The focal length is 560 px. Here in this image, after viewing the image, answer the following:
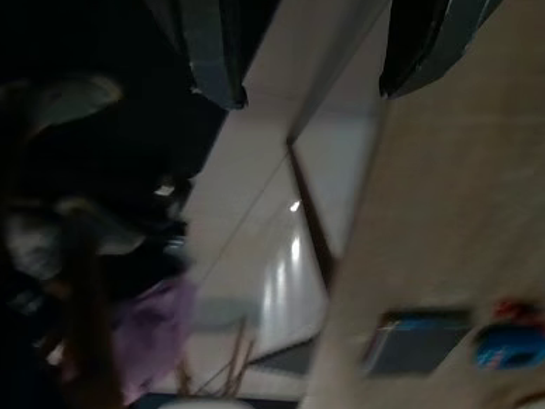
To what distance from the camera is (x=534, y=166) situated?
278mm

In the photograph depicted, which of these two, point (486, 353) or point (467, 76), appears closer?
point (467, 76)

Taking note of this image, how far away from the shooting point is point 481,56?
0.687 ft

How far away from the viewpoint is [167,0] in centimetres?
7.4

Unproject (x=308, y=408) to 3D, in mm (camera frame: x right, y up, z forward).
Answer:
(47, -265, 754)

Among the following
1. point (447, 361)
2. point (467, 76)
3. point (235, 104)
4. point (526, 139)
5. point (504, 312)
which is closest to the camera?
point (235, 104)

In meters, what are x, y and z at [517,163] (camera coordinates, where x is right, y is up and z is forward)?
(0.119, 0.020, 0.275)

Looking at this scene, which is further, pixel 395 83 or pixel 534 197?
pixel 534 197

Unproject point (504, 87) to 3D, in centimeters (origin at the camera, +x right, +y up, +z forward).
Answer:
(9.3, 4.7, 22.6)

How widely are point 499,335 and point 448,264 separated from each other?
0.501 ft

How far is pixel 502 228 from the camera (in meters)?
0.332

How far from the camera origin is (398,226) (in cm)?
32.6

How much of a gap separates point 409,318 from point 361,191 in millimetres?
197

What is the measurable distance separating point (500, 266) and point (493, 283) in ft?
0.093

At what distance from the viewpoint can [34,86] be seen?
1195 millimetres

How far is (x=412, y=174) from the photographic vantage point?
279 millimetres

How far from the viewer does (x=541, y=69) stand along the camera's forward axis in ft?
0.715

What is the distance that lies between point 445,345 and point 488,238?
0.596 feet

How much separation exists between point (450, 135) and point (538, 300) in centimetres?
24.4

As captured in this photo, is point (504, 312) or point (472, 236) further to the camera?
point (504, 312)

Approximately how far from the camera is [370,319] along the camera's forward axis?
458 millimetres

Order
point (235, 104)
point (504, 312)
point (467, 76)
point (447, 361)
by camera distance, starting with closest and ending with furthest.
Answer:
point (235, 104) → point (467, 76) → point (504, 312) → point (447, 361)

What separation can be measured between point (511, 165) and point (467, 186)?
0.025m
